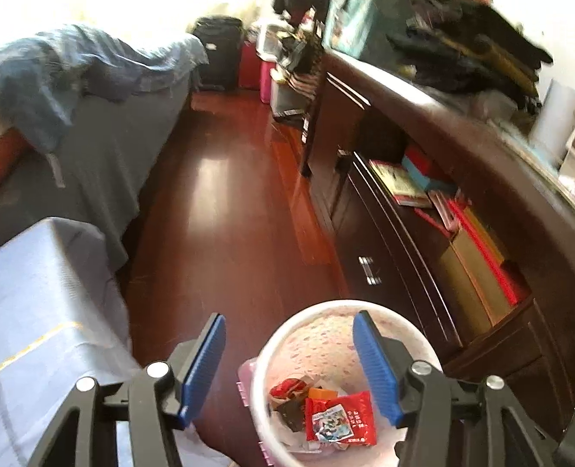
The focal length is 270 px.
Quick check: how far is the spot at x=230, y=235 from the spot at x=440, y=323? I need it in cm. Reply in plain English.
Going straight from the spot at x=230, y=235 to the spot at x=440, y=323 covers 74.8 centimeters.
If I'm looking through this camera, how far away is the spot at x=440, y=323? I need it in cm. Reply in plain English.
Seen from the camera, the spot at x=440, y=323 lies at a depth of 39.9 centimeters.
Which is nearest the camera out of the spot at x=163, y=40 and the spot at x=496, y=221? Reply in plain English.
Checking the spot at x=163, y=40 against the spot at x=496, y=221, the one with less depth is the spot at x=496, y=221.
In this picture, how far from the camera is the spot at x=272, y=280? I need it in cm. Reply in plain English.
In camera coordinates, the spot at x=272, y=280 has a depth of 84.4 centimeters.
